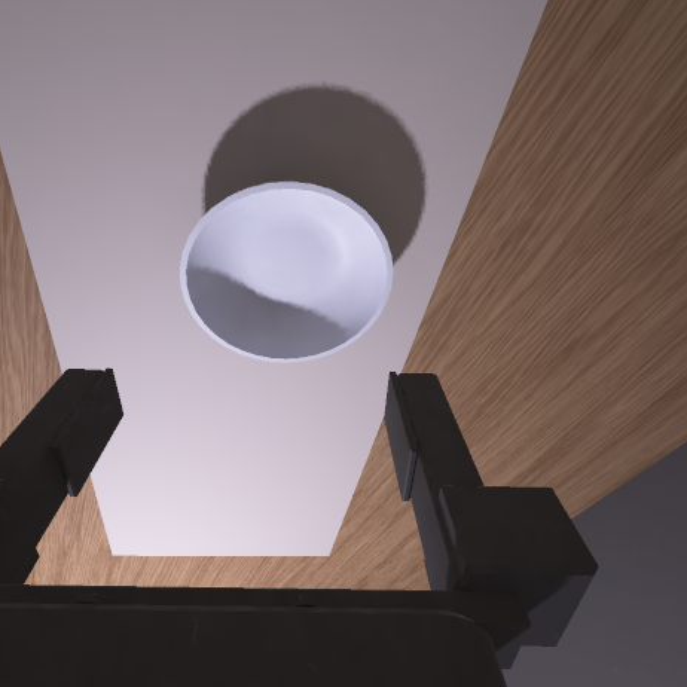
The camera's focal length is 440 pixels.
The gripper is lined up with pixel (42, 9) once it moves 8.5 centimeters to the left and 10.7 centimeters up.
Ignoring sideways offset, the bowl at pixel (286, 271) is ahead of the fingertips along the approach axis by 12.0 centimeters.
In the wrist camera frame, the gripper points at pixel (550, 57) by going up.
